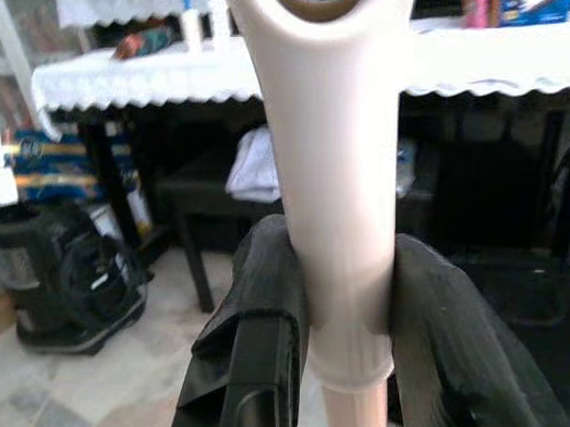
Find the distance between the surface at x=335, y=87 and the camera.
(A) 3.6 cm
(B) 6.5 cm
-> B
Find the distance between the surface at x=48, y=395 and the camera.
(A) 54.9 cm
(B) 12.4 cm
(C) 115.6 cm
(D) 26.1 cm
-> C
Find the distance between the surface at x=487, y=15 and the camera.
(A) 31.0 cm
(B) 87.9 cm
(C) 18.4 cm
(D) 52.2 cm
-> B
